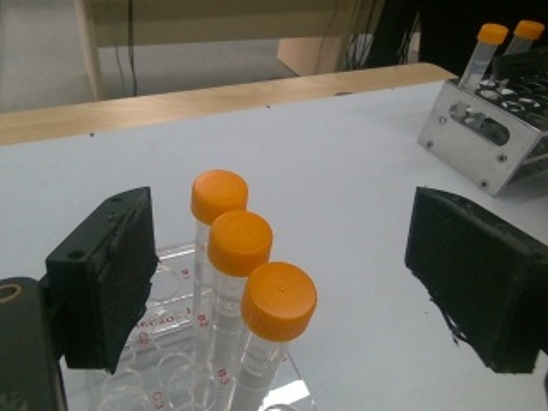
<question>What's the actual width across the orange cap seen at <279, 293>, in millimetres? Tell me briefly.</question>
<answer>In reality, the orange cap seen at <279, 293> is 19 millimetres wide.</answer>
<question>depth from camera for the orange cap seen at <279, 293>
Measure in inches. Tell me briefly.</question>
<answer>The orange cap seen at <279, 293> has a depth from the camera of 4.1 inches.</answer>
